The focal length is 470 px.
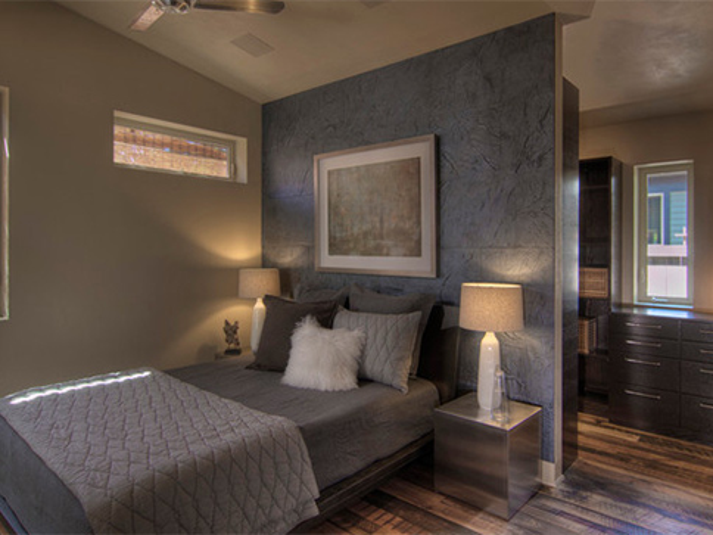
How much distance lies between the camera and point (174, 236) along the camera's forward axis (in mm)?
3870

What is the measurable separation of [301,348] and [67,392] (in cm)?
123

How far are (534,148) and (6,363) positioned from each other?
11.7 ft

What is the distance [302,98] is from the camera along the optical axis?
408 centimetres

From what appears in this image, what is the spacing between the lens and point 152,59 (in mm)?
3714

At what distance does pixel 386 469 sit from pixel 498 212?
164cm

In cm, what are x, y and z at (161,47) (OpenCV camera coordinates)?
(-150, -170, 366)

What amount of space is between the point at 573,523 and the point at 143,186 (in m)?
3.62

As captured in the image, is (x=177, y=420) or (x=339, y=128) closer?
(x=177, y=420)

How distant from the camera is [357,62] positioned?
3.48 metres

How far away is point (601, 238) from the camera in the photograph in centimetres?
415

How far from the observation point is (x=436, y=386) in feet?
9.60

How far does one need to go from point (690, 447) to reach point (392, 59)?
3.44 metres

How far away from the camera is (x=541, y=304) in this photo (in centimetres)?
272

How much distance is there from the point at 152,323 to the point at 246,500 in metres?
2.31

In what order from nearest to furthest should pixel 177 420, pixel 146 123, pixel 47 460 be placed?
pixel 47 460, pixel 177 420, pixel 146 123

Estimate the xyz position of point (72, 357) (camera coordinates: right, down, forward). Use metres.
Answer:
(-2.00, 0.63, 3.36)

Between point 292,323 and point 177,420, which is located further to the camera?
point 292,323

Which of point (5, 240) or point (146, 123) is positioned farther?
point (146, 123)

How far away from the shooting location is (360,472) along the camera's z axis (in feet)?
7.82

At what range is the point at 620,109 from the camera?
3.86 meters

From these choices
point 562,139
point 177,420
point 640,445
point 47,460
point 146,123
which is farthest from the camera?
point 146,123

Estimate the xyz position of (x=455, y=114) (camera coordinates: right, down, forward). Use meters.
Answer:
(0.66, -1.02, 3.08)
